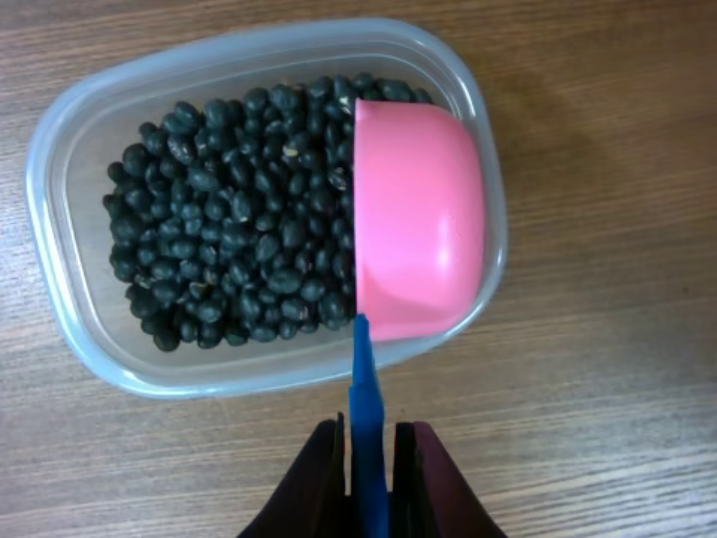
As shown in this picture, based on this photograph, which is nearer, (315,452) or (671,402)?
(315,452)

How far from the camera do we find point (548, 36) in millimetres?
230

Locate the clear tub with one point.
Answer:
[54, 195]

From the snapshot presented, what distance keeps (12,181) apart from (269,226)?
14.7cm

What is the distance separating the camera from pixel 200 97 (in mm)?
180

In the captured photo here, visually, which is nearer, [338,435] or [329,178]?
[338,435]

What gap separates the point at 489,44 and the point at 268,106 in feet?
0.387

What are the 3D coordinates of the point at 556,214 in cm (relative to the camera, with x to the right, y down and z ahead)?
(9.9, -2.7, 23.7)

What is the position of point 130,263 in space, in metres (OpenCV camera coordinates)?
(-0.089, -0.002, 0.192)

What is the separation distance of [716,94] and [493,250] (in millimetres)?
164

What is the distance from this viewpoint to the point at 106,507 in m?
0.255

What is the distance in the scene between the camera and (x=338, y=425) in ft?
0.299

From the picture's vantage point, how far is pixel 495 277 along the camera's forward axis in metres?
0.170

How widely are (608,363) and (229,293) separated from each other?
0.624 feet

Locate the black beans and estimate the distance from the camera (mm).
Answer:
(224, 224), 192 mm

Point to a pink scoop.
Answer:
(417, 224)

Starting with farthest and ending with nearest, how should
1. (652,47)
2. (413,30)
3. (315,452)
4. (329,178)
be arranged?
(652,47), (329,178), (413,30), (315,452)

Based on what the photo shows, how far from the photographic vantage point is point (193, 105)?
0.600 ft

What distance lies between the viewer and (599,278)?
9.42 inches

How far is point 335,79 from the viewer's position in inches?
7.09
